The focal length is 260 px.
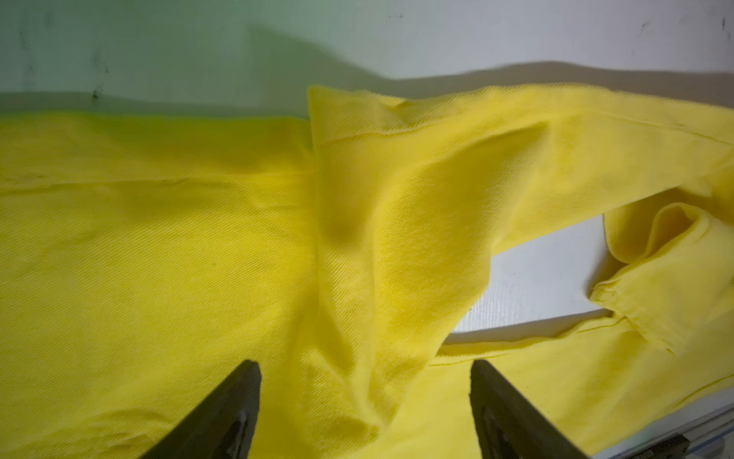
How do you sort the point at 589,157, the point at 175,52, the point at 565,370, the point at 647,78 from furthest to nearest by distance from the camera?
the point at 565,370 → the point at 647,78 → the point at 589,157 → the point at 175,52

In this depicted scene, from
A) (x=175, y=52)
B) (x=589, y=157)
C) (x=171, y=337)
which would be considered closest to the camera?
(x=175, y=52)

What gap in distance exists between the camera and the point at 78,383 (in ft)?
0.496

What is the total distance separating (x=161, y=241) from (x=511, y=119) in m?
0.222

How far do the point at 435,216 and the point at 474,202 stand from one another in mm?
25

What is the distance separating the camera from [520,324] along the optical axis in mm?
240

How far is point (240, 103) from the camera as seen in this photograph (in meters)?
0.141

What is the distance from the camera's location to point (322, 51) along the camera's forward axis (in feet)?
0.475

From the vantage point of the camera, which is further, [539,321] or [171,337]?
[539,321]

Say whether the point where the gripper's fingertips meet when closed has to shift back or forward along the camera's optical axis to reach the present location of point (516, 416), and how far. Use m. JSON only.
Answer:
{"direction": "back", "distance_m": 0.027}

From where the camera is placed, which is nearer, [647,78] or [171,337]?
[171,337]

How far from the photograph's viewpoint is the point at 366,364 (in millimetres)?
150

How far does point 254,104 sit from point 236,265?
0.295 ft

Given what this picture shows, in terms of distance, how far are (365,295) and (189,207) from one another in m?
0.110

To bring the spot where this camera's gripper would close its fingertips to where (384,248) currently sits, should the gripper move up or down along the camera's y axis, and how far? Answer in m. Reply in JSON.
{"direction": "up", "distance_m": 0.039}

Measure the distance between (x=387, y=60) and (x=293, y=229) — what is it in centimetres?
11.3

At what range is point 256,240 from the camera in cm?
15.9

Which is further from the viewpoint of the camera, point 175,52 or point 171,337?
point 171,337

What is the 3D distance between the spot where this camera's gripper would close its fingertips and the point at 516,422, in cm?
4.9

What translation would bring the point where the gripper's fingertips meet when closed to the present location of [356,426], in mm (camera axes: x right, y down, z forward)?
(-5, 62, 62)

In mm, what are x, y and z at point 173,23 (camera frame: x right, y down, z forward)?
(-94, -94, 126)

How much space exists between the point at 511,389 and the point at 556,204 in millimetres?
171

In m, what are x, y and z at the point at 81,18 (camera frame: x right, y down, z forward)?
(-0.130, -0.090, 0.117)

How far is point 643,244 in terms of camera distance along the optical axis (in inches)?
9.48

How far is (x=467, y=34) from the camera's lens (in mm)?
163

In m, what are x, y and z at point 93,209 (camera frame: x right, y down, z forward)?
(-0.142, -0.010, 0.134)

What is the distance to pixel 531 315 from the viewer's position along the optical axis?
0.792 feet
